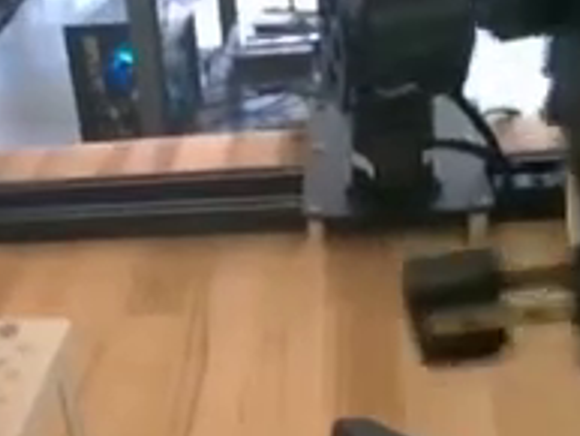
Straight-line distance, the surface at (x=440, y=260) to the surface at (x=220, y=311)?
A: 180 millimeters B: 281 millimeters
B
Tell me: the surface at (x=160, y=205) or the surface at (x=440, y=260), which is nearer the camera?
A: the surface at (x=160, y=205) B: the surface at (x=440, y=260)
B
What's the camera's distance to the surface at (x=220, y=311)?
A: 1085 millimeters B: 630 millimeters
B
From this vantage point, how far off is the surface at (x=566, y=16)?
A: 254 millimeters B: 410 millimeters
B
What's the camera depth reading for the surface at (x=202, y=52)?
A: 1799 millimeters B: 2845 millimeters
B
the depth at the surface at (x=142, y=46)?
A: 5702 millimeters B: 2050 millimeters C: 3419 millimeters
B
